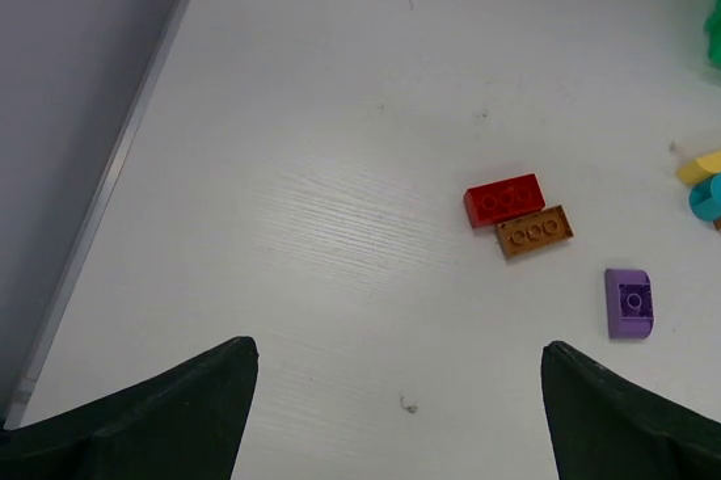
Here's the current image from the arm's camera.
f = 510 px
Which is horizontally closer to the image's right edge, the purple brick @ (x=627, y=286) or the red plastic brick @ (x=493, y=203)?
the purple brick

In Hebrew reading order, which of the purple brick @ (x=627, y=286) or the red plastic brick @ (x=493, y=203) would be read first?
the purple brick

